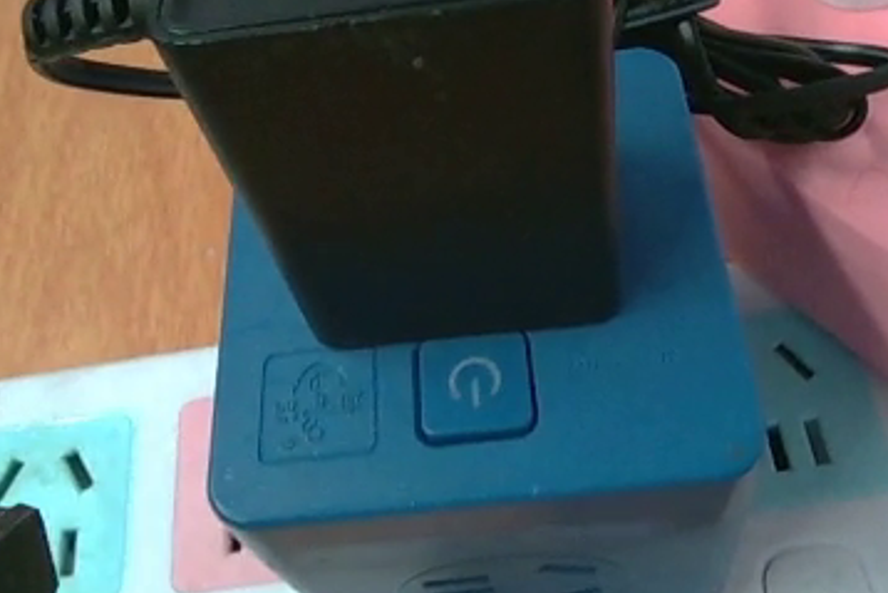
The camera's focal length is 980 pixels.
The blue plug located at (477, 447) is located 12 millimeters from the end effector's fingertips.
